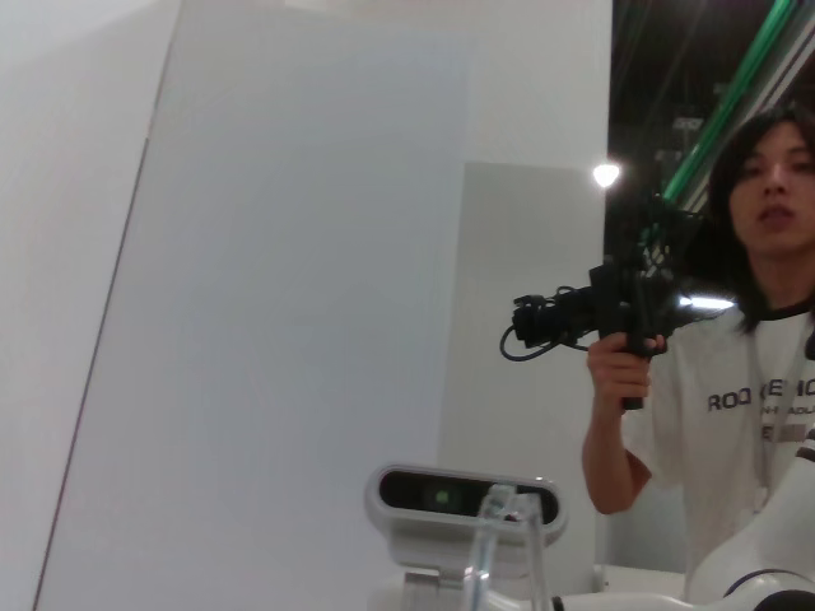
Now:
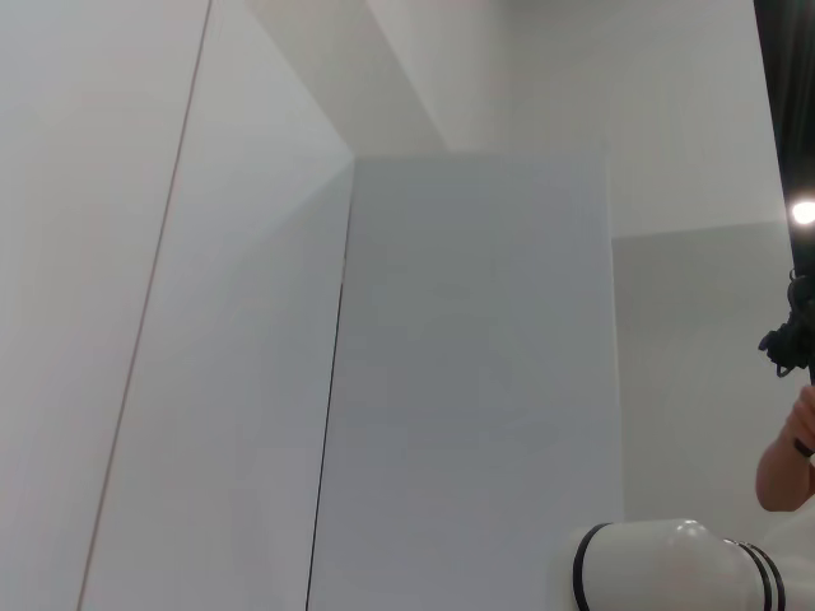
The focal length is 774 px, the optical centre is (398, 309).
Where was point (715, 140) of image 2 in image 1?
[554, 78]
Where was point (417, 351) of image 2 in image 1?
[232, 236]
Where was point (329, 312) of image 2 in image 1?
[127, 170]
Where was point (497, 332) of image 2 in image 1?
[329, 230]
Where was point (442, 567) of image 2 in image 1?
[228, 486]
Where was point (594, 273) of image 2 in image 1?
[444, 181]
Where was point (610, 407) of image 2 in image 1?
[440, 330]
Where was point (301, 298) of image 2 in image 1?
[92, 144]
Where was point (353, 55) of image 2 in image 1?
out of view
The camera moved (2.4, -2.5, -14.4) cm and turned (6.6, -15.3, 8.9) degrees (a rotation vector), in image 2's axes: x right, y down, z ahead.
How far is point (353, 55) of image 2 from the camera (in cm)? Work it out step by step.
Same point in image 1: out of view, so can't triangulate
Depth ≈ 136.9 cm
